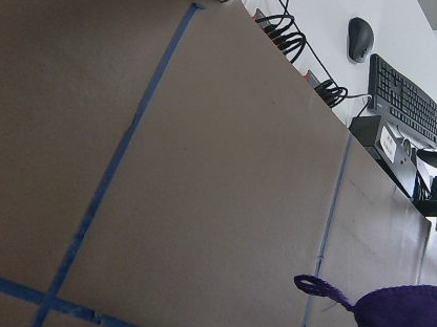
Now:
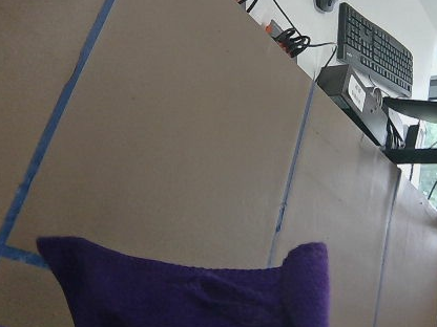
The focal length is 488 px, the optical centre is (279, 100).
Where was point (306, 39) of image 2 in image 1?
[343, 90]
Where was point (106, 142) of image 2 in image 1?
[158, 192]
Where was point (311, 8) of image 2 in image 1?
[344, 59]
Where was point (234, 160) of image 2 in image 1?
[275, 213]
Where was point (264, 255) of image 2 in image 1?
[300, 311]
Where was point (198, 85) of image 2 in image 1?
[244, 136]
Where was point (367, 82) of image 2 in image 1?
[396, 133]
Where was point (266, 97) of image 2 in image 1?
[306, 149]
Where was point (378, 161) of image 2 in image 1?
[409, 214]
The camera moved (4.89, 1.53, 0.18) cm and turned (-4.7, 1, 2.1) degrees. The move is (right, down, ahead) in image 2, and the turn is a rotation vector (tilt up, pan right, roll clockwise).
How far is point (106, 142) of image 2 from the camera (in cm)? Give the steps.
Match in image 1: (158, 192)
Lens distortion: small
Without the rotation = (158, 192) rotated by (4.7, -1, -2.1) degrees = (153, 156)
Shift in x = 153 - 106 = 47 px
Pixels from centre = 153 - 279 = -126 px
Depth = (focal length * move right - pixels from centre * move ahead) / shift = (488 * 4.89 - (-126) * 0.18) / 47 = (2386.32 - (-22.68)) / 47 = 2409 / 47 = 51.3 cm
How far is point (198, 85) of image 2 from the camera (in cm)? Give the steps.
Match in image 1: (244, 136)
Lens distortion: small
Without the rotation = (244, 136) rotated by (4.7, -1, -2.1) degrees = (236, 97)
Shift in x = 236 - 198 = 38 px
Pixels from centre = 236 - 279 = -43 px
Depth = (focal length * move right - pixels from centre * move ahead) / shift = (488 * 4.89 - (-43) * 0.18) / 38 = (2386.32 - (-7.74)) / 38 = 2394.06 / 38 = 63.0 cm
